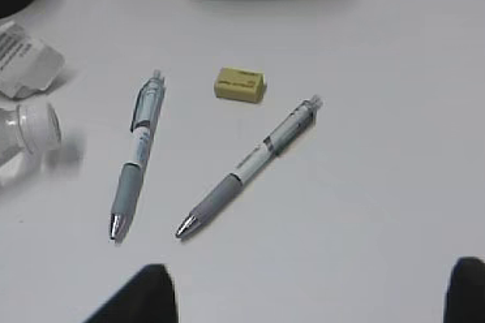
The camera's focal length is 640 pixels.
Prompt: Would a 30 inches advance of the TCP along its approach vector fall short of the eraser?
Response: No.

Prompt: Looking at the image, is the eraser situated on the gripper's left or right?
Response: Left.

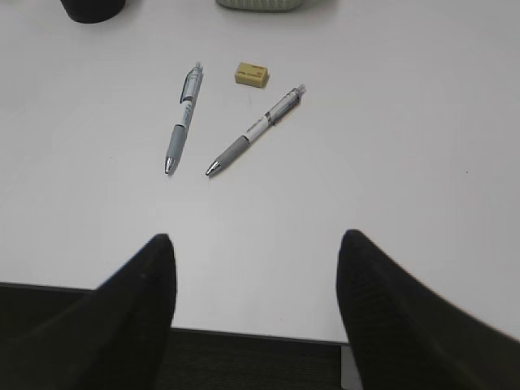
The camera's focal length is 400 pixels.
Prompt: Would a 9 inches advance of the TCP along its approach vector fall short of the eraser seen at (249, 75)?
Response: Yes.

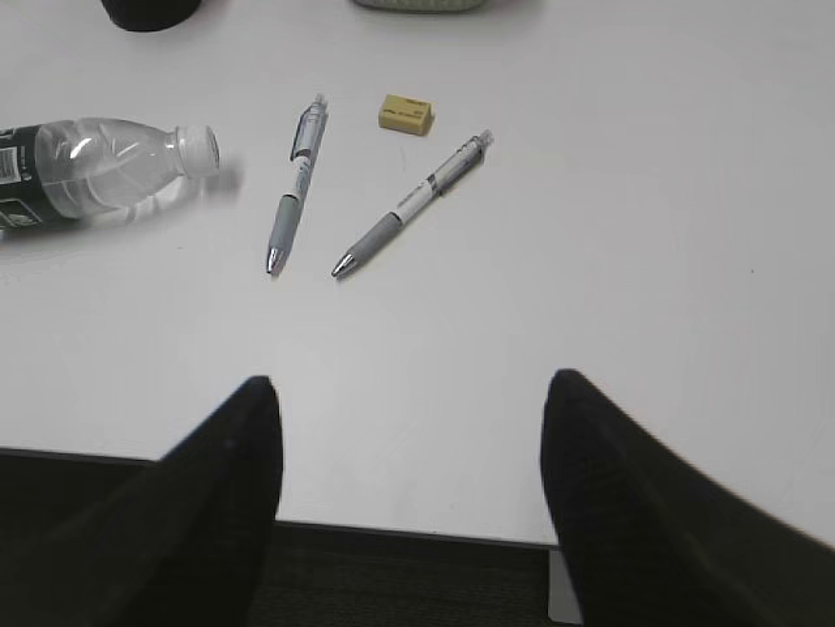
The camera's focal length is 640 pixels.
Prompt: Would a 30 inches advance of the TCP along its approach vector fall short of the eraser?
Response: No.

